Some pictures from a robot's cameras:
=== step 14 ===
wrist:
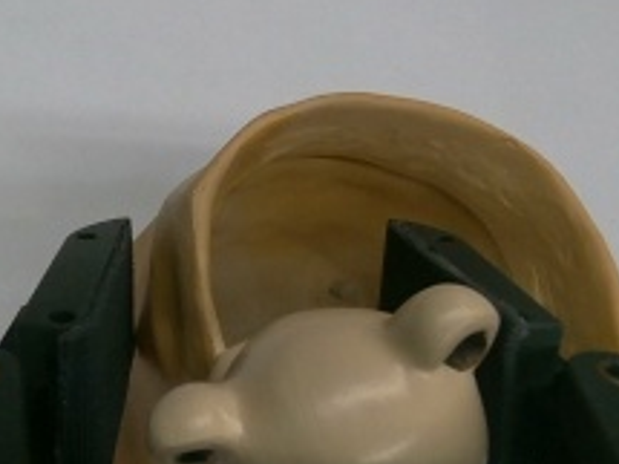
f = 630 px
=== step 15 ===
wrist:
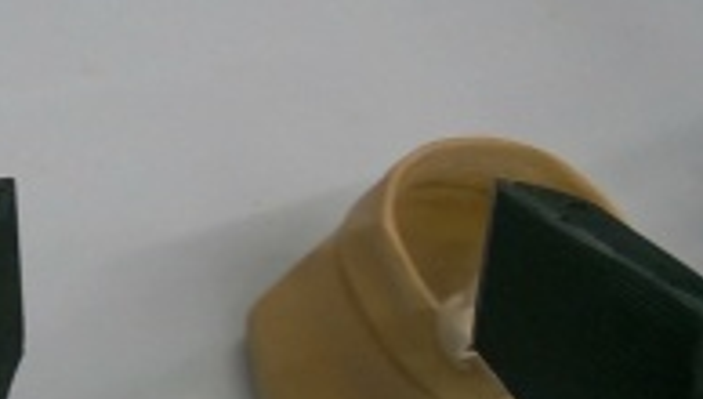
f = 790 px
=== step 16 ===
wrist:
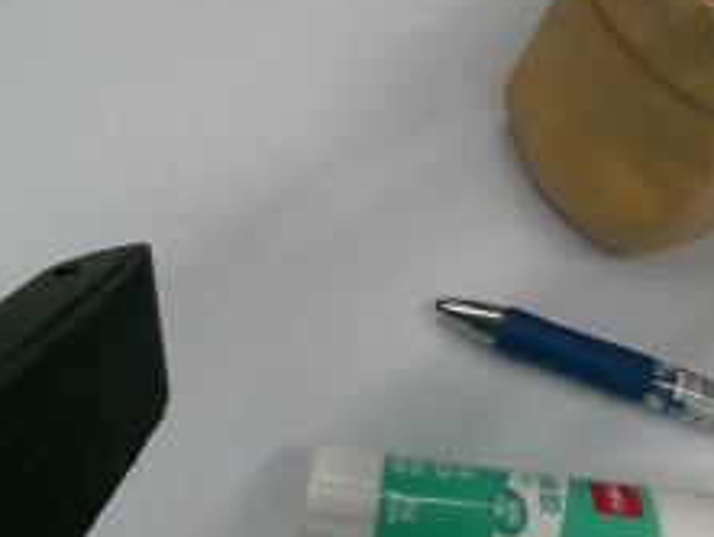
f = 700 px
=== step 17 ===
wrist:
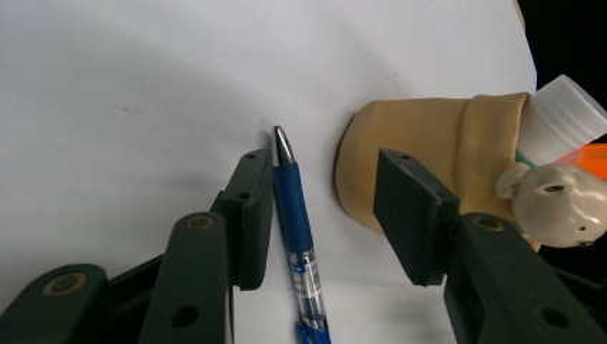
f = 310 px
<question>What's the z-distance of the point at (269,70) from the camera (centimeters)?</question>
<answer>approx. 13.2 cm</answer>
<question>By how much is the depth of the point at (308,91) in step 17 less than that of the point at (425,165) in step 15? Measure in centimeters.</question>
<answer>6.1 cm</answer>
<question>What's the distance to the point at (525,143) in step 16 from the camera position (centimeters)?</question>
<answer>approx. 17.7 cm</answer>
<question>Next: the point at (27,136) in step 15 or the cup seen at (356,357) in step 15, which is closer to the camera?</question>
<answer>the cup seen at (356,357) in step 15</answer>
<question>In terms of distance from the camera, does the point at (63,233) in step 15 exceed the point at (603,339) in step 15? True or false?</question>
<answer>true</answer>
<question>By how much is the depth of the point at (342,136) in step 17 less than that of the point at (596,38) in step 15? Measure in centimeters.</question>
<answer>27.9 cm</answer>
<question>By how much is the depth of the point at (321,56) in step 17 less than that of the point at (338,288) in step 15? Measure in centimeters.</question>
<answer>3.9 cm</answer>
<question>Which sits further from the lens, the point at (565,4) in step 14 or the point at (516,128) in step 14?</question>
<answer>the point at (565,4) in step 14</answer>
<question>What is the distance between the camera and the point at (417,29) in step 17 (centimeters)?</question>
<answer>approx. 22.0 cm</answer>
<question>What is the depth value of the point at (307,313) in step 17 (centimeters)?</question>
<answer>approx. 14.0 cm</answer>
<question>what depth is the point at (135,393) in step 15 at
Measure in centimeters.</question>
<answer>approx. 21.1 cm</answer>
